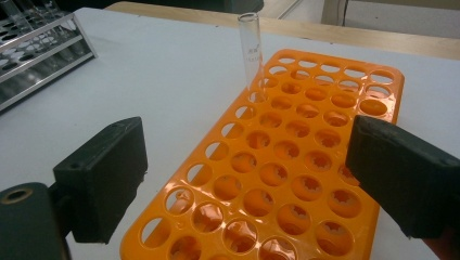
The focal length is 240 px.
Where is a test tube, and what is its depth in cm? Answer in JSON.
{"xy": [247, 18], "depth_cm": 16.6}
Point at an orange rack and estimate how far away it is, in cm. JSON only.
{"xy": [263, 198], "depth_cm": 14.7}
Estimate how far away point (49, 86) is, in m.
0.35
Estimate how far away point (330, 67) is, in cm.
24.2
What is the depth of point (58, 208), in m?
0.06
